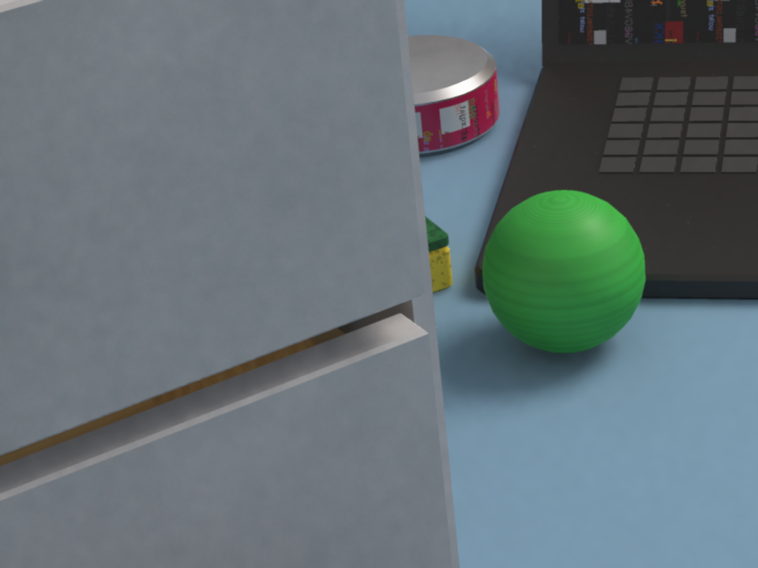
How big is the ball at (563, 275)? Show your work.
Actual span ≈ 6.6 cm
Edges: (563, 190), (563, 353)
Span in the image = 353 − 190 = 163 px
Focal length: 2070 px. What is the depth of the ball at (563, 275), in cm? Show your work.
Distance from the camera = focal length × actual span / span in the image = 2070 × 6.6 / 163 = 83.8 cm
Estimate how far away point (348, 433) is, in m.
0.475
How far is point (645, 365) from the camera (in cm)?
84.4
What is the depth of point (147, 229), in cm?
42.7
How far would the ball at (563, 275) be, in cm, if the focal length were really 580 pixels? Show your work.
Distance from the camera = focal length × actual span / span in the image = 580 × 6.6 / 163 = 23.5 cm
